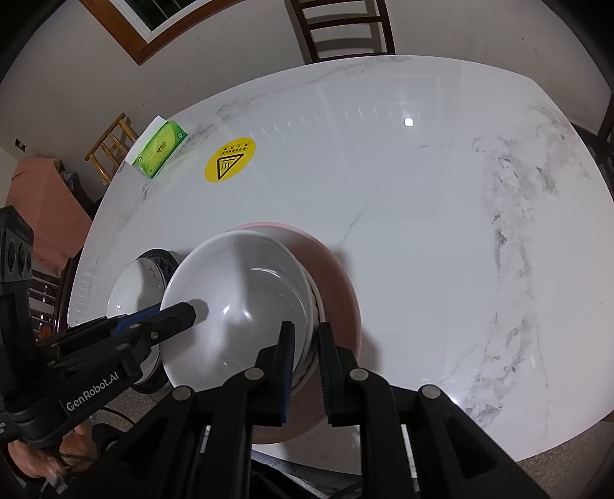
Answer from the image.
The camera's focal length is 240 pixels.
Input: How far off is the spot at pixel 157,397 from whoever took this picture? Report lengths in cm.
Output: 23.7 centimeters
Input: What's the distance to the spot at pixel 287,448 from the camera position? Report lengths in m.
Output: 0.175 meters
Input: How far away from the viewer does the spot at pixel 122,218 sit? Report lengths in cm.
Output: 42.6 centimeters
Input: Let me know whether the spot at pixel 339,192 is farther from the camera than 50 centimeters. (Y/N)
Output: N
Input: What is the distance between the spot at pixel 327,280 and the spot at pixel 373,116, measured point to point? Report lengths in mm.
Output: 277 millimeters
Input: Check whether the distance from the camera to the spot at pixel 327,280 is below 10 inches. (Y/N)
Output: Y
